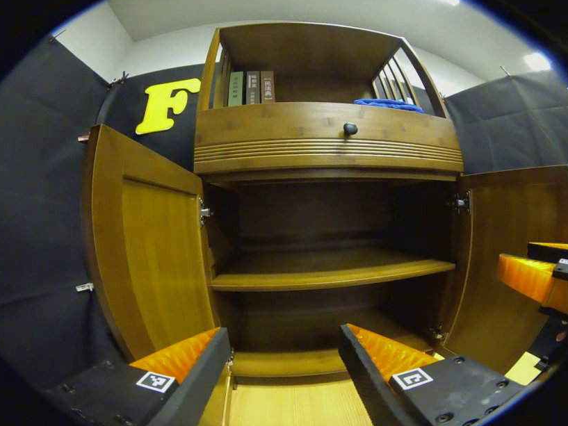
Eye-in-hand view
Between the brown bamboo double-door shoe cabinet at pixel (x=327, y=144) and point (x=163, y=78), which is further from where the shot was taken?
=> point (x=163, y=78)
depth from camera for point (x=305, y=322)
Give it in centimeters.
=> approx. 67.6 centimeters
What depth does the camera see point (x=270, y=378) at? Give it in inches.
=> approx. 17.3 inches
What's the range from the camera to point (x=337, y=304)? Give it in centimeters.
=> approx. 73.6 centimeters
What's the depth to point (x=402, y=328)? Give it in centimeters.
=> approx. 54.1 centimeters
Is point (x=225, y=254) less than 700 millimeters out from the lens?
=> yes
